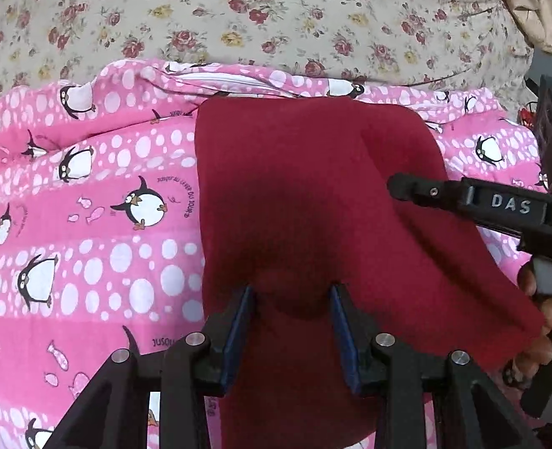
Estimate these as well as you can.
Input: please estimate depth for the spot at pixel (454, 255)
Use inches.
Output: 5
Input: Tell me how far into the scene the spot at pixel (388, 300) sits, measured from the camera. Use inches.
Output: 5
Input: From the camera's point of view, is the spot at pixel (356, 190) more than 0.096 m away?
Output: yes
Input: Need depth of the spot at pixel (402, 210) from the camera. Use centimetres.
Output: 16
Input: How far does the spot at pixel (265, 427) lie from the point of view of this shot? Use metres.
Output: 0.09
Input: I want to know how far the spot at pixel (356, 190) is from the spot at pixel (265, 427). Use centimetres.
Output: 14
